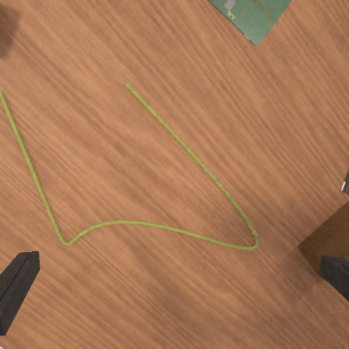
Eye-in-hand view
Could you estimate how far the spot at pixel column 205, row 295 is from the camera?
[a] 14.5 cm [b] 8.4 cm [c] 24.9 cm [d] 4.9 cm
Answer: c
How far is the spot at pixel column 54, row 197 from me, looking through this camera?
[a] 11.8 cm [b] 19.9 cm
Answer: b
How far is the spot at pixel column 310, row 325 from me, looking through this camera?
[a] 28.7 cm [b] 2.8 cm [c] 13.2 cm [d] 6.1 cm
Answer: a
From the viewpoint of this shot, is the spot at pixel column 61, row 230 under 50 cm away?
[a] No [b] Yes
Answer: b
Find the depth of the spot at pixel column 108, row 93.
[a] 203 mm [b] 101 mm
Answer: a
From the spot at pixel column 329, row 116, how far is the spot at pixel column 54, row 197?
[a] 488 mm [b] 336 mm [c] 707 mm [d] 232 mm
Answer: d
